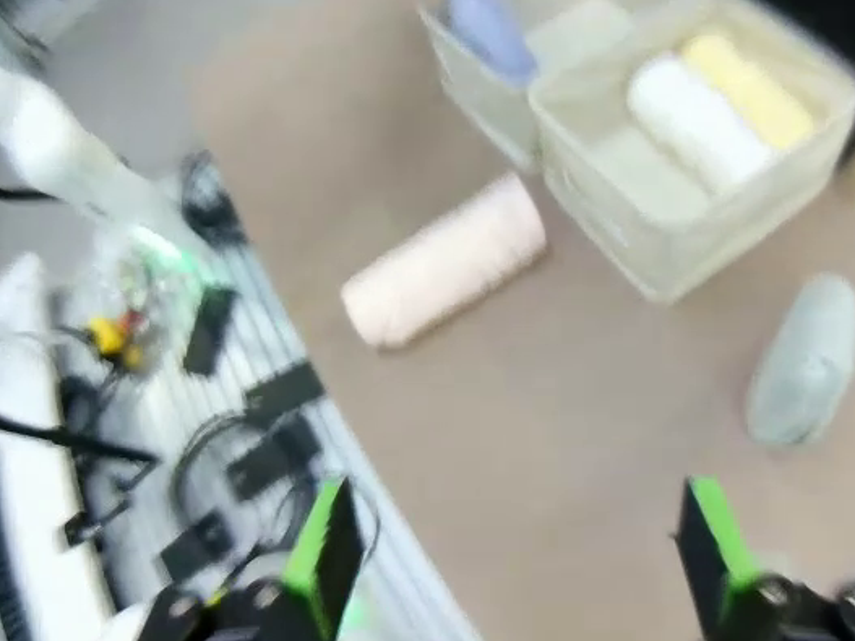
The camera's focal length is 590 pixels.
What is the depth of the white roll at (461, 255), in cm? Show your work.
Physical size ~ 21.2 cm
Edge pixels: (354, 327), (535, 207)
Size in the image = sqrt((535 - 354)**2 + (327 - 207)**2) = 217 px
Distance = focal length * physical size / size in the image = 590 * 21.2 / 217 = 57.6 cm
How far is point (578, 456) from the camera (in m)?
0.550
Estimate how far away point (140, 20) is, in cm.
258.4
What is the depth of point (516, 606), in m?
0.513
